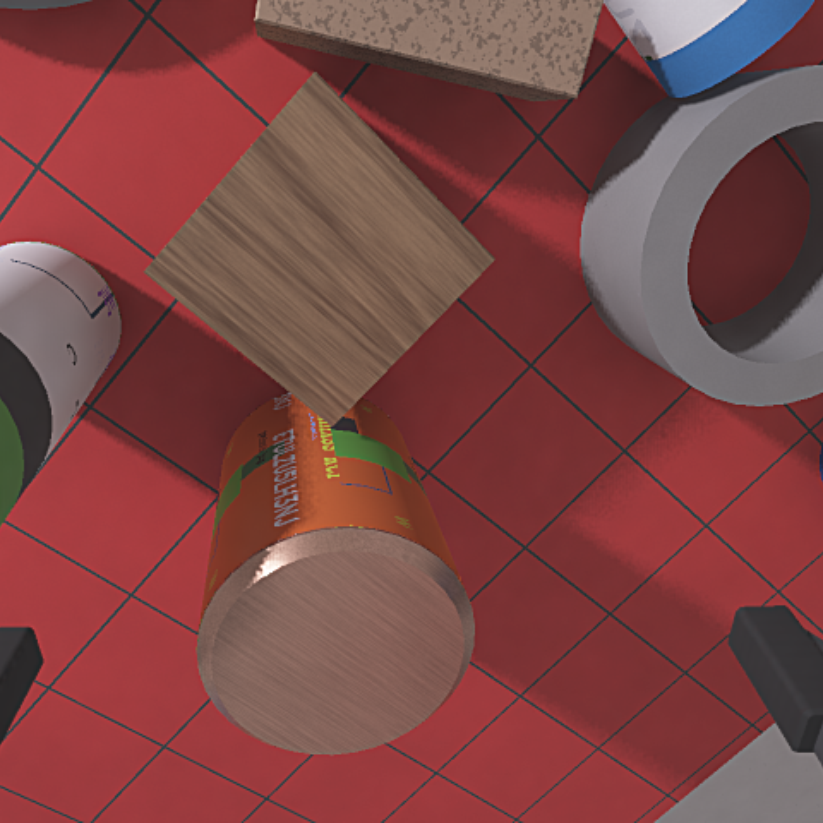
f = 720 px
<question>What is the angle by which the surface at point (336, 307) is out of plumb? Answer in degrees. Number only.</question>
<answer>90</answer>
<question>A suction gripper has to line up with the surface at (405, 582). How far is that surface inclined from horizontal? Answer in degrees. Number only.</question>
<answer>0</answer>
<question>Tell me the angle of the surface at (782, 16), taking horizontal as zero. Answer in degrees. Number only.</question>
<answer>2</answer>
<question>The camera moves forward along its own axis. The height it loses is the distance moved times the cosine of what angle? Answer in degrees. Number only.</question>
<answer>24</answer>
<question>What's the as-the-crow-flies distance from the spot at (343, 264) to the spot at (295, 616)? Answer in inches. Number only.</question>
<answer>4</answer>
